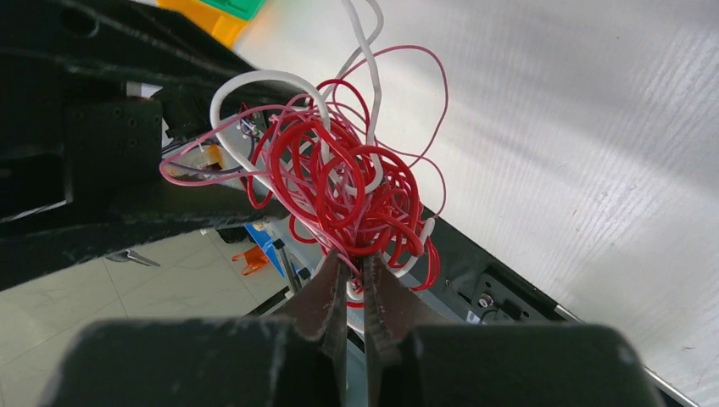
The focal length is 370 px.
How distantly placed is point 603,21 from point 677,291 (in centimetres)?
15.8

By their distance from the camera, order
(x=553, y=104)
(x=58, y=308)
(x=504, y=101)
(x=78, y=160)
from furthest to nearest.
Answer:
(x=58, y=308)
(x=504, y=101)
(x=553, y=104)
(x=78, y=160)

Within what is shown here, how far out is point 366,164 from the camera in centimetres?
13.5

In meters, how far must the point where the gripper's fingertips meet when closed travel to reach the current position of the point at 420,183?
0.213

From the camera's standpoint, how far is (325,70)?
37.9 centimetres

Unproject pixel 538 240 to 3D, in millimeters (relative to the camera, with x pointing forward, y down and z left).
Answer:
(270, 28, -137)

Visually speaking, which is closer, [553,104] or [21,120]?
[21,120]

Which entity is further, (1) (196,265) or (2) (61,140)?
(1) (196,265)

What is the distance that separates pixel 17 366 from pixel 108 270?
81.0 centimetres

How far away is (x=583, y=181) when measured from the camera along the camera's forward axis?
0.715 ft

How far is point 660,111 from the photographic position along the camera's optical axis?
0.169 meters

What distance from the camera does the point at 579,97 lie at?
0.195 meters

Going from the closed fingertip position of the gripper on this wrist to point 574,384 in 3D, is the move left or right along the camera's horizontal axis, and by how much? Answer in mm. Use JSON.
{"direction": "right", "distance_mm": 19}

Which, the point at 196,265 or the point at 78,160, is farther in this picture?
the point at 196,265

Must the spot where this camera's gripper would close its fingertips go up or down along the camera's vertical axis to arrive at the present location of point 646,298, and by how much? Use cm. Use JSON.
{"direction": "down", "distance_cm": 4.2}

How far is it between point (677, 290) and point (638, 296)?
0.079ft

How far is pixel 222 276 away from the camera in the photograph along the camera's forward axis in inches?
114.71

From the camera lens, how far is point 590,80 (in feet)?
0.612

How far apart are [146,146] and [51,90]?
59mm

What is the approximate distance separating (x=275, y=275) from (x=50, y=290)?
5.846 feet

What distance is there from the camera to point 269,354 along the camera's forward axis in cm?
3.0

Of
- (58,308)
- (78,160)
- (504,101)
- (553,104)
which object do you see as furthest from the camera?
(58,308)

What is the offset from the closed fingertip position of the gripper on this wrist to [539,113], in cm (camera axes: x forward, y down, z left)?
(6.8, -7.2, -11.2)

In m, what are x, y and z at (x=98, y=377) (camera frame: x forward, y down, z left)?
(0.029, 0.014, 0.021)

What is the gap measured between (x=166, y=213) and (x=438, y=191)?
0.785ft

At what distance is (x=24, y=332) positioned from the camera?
8.779 feet

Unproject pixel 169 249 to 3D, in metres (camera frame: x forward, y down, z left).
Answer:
(3.095, 0.399, 1.591)
